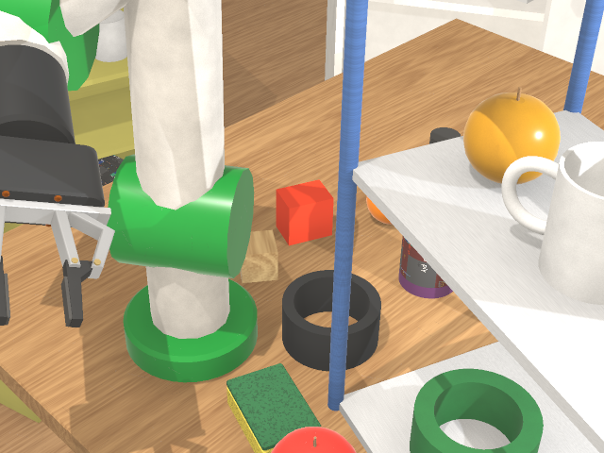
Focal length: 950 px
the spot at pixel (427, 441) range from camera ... 79 cm
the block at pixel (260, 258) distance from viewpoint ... 102 cm
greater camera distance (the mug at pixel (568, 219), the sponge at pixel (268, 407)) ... The sponge
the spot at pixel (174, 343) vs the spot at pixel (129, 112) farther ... The spot at pixel (129, 112)
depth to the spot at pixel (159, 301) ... 90 cm
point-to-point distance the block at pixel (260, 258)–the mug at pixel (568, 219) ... 48 cm
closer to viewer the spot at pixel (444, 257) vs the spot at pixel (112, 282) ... The spot at pixel (444, 257)
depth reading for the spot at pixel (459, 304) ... 101 cm
